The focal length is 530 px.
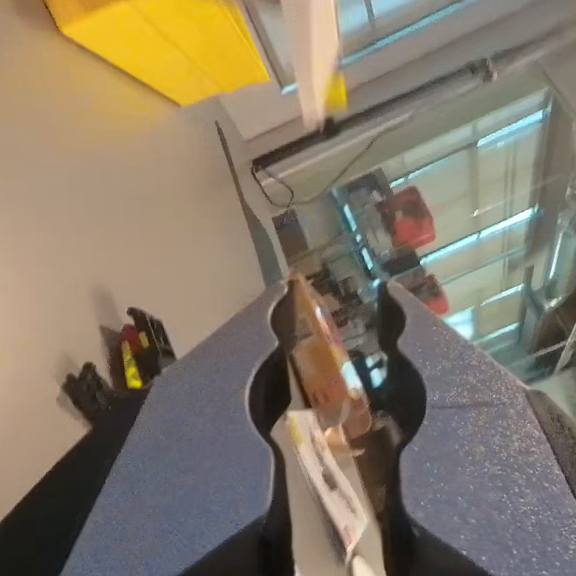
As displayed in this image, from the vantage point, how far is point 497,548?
6.3 centimetres

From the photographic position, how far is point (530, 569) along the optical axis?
2.36 inches

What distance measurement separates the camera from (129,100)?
1.502ft

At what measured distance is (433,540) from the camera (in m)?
0.07

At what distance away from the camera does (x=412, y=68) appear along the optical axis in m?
3.73

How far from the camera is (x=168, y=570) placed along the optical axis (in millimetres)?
64

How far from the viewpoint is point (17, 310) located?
0.21 meters

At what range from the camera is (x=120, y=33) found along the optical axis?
395mm

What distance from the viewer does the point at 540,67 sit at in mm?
3603
